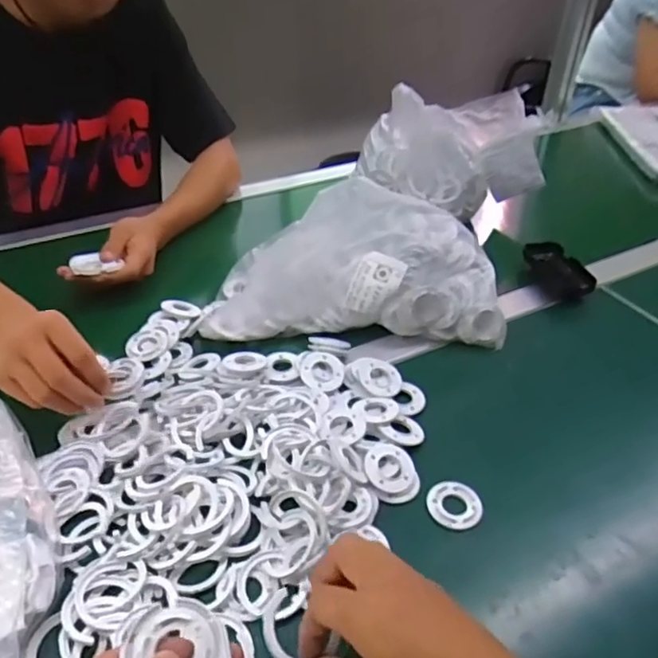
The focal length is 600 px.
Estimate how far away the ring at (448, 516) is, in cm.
49.7
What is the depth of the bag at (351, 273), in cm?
66.1
